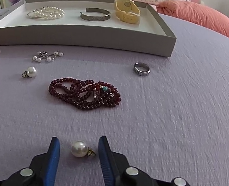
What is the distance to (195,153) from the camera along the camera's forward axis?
134mm

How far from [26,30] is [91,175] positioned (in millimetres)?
210

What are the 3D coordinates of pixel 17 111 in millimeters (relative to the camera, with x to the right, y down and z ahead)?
(-92, 18, 135)

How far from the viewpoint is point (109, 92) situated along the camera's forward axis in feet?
0.526

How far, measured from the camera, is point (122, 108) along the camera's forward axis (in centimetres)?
15.7

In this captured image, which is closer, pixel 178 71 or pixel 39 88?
pixel 39 88

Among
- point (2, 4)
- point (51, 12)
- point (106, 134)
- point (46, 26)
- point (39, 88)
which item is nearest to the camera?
point (106, 134)

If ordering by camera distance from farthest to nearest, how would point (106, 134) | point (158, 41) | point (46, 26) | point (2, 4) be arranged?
point (2, 4) → point (158, 41) → point (46, 26) → point (106, 134)

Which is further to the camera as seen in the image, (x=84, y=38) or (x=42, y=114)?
(x=84, y=38)

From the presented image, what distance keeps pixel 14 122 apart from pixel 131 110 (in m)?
0.113

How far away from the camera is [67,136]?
0.127 m

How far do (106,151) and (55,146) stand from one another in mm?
33

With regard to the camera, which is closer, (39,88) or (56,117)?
(56,117)

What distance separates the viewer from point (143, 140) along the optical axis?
13.6 cm

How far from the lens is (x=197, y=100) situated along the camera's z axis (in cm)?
18.4

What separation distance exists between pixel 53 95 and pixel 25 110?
0.033 m

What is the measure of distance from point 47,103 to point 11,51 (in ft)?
0.426

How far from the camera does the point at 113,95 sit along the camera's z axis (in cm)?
16.0

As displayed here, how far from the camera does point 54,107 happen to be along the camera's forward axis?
0.146 meters

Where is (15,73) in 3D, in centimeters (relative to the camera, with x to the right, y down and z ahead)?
(-12.1, -2.7, 17.1)

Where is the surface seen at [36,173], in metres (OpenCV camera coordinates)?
(-0.038, 0.042, 0.068)

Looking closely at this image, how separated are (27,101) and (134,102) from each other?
0.110m

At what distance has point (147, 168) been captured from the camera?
0.392 ft
